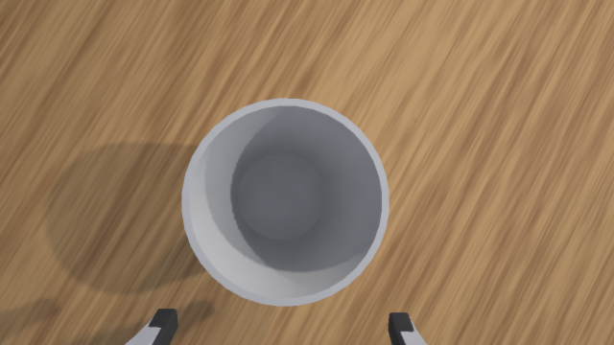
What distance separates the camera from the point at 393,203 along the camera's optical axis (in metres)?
0.238

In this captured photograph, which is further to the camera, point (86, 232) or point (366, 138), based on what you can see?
point (86, 232)

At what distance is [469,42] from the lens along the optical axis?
24.7 centimetres

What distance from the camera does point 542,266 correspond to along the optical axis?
0.808ft

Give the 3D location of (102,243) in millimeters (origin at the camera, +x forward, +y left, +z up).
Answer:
(220, 117, -41)

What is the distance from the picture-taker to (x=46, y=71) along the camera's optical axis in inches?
8.69

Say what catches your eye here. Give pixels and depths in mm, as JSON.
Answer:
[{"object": "cup", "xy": [285, 202], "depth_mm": 227}]

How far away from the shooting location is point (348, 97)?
23.8 centimetres

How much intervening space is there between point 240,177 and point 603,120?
0.241 m

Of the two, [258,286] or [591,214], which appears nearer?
[258,286]

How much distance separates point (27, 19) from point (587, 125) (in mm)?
352

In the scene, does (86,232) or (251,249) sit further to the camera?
(86,232)

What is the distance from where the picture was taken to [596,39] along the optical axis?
0.256 metres

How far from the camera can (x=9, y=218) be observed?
216 millimetres

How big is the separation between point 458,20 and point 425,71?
4.0 centimetres

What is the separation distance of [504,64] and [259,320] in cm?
22.3

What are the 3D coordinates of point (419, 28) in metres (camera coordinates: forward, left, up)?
(0.244, -0.072, 0.092)

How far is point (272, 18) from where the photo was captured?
23.5cm
